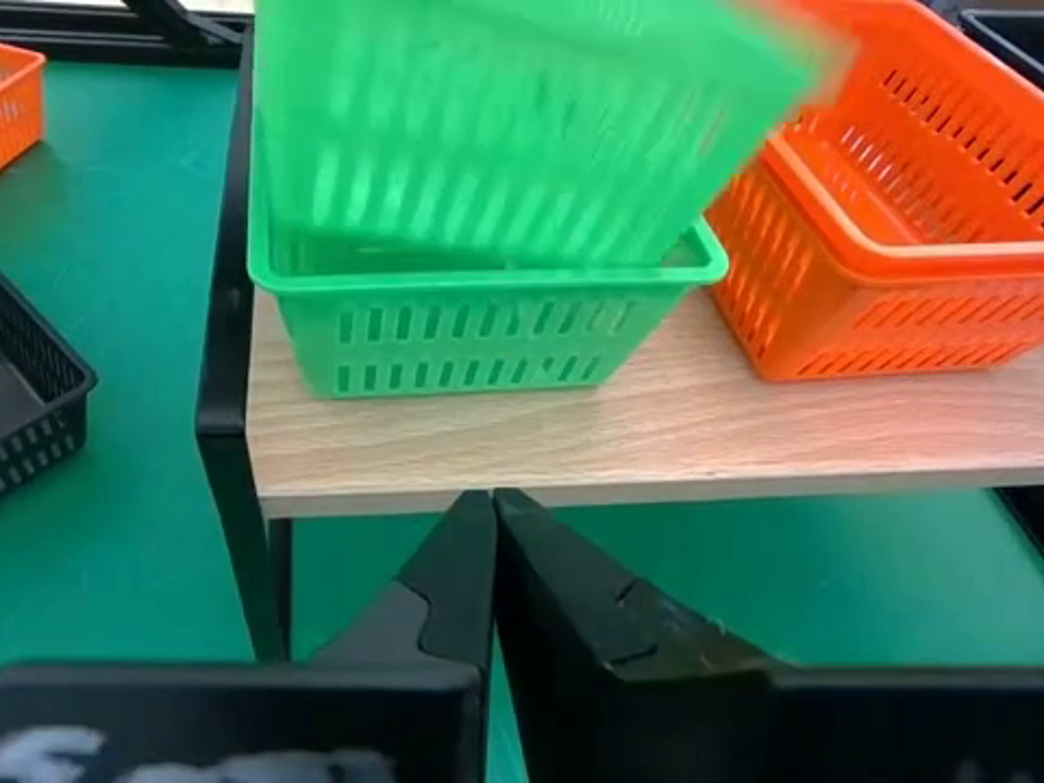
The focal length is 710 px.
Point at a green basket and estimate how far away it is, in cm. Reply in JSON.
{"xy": [527, 129], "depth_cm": 13.6}
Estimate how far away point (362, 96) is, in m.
0.129
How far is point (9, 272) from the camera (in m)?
0.424
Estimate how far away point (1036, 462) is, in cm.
21.2
